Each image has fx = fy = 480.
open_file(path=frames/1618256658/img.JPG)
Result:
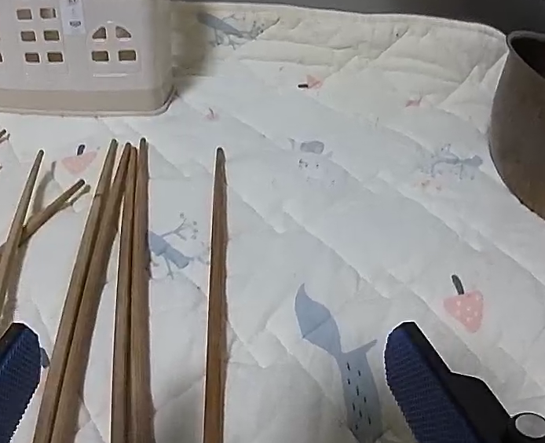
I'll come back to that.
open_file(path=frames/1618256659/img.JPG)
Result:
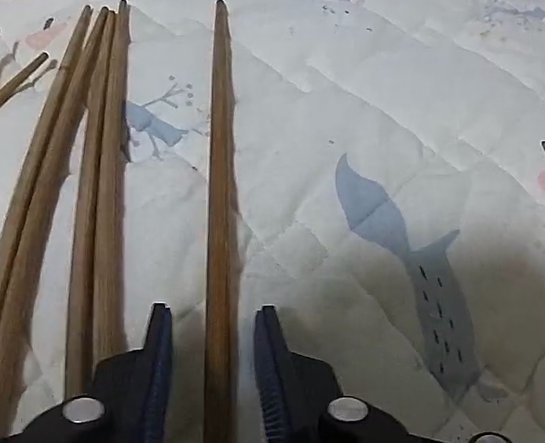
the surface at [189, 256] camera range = 14.8 cm
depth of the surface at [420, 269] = 14.4 cm
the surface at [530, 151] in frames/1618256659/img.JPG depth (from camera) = 17.7 cm
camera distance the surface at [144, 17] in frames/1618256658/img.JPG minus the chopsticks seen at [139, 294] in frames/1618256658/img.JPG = 9.4 cm
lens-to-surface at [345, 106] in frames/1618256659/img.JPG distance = 19.3 cm
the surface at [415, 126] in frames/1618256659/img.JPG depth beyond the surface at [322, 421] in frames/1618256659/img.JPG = 10.6 cm
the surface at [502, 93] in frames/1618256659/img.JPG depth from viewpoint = 20.1 cm
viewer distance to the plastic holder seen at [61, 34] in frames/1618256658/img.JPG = 33.0 cm
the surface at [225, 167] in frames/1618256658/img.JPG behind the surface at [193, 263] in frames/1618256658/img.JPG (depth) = 7.2 cm
